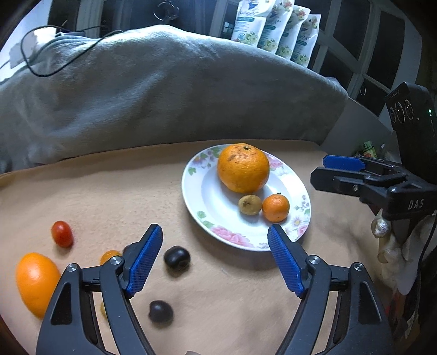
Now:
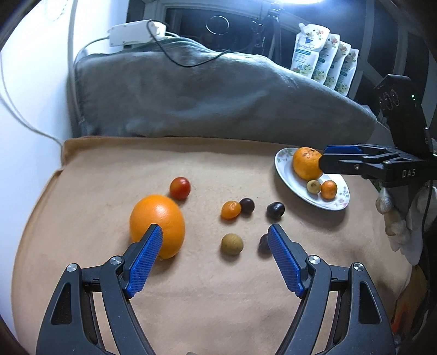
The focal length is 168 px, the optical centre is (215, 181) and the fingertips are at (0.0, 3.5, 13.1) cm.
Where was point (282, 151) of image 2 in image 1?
[202, 154]
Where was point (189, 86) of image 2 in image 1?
[64, 94]
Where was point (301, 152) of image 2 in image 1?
[227, 153]
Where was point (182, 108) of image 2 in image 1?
[60, 125]
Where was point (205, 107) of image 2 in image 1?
[85, 117]
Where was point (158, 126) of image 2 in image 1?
[49, 151]
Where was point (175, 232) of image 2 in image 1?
[41, 303]
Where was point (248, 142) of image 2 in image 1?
[155, 148]
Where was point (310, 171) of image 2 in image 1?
[243, 183]
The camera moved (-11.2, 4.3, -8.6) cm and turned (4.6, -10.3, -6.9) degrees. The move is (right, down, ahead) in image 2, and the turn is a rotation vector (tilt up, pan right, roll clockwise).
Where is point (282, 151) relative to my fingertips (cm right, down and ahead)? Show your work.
Match in image 1: (202, 154)
Lens distortion: too large to triangulate
Estimated depth: about 32.7 cm
Right of the camera: about 14.0 cm
Down from the camera: about -6.2 cm
Offset = (right, down, depth) - fingertips = (14.0, -6.2, 32.7) - (0.0, 3.5, 13.1) = (14.0, -9.7, 19.6) cm
Would closing now pinch that exact spot? no
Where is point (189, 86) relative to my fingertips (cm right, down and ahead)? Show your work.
Match in image 1: (64, 94)
Lens distortion: too large to triangulate
Estimated depth: about 25.8 cm
Right of the camera: about -4.4 cm
Down from the camera: about -16.7 cm
Offset = (right, down, depth) - fingertips = (-4.4, -16.7, 25.8) - (0.0, 3.5, 13.1) = (-4.4, -20.2, 12.7) cm
Would closing now pinch that exact spot? no
